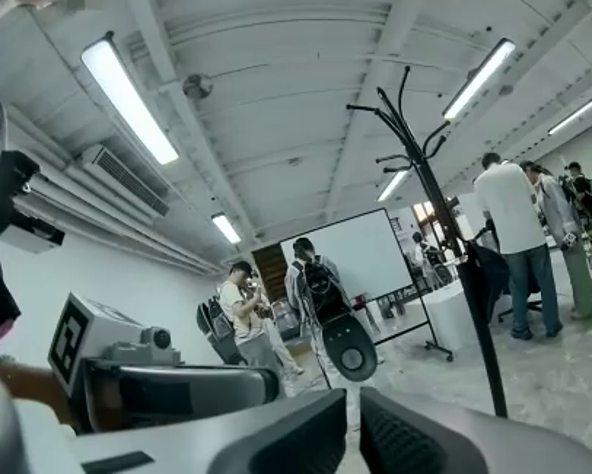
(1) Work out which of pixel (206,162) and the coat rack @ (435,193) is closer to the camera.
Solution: coat rack @ (435,193)
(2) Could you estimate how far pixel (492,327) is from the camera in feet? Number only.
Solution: 5.6
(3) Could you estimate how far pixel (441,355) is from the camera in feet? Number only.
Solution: 5.7
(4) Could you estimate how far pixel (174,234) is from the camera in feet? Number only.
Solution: 12.6
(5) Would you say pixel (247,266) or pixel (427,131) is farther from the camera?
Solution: pixel (427,131)
